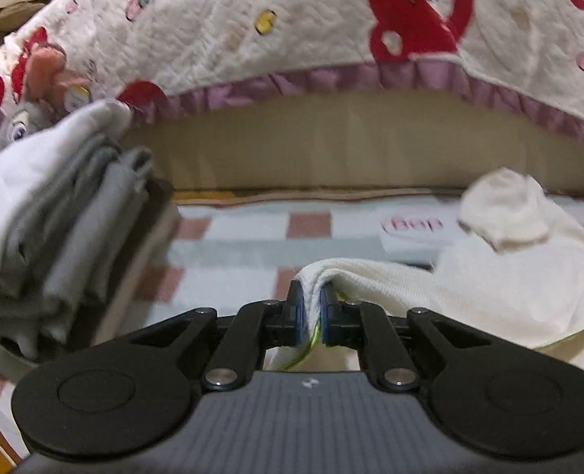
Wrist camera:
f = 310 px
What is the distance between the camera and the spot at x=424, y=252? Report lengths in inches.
15.9 inches
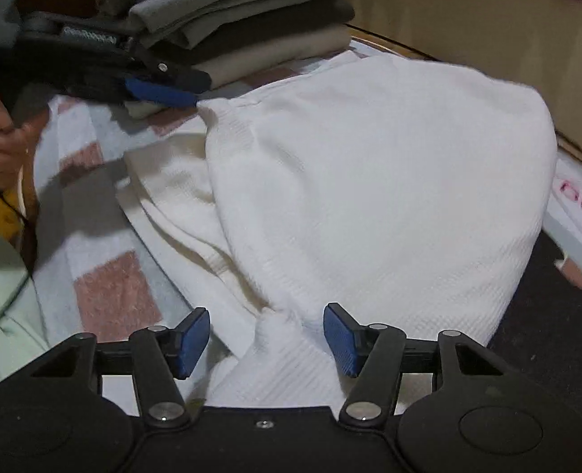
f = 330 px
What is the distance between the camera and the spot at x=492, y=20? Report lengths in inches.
12.5 inches
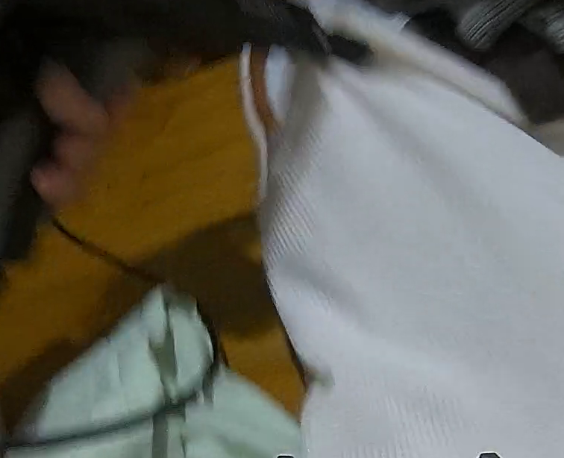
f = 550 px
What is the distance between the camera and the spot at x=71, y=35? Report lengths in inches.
8.9 inches
